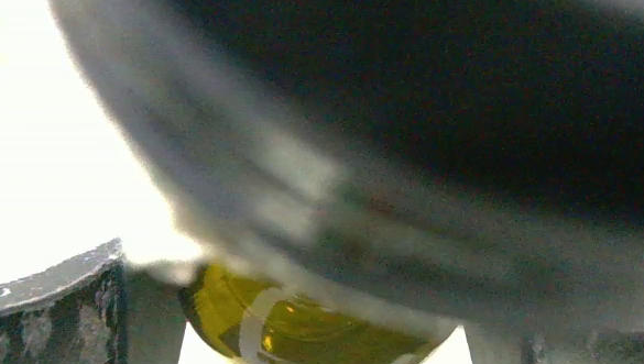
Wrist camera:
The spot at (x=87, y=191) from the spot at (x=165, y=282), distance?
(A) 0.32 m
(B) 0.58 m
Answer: (A) 0.32 m
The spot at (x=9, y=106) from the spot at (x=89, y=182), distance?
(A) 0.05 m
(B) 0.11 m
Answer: (B) 0.11 m
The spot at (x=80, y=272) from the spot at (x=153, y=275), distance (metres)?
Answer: 0.02 m
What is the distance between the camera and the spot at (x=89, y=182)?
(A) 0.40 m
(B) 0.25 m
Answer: (A) 0.40 m
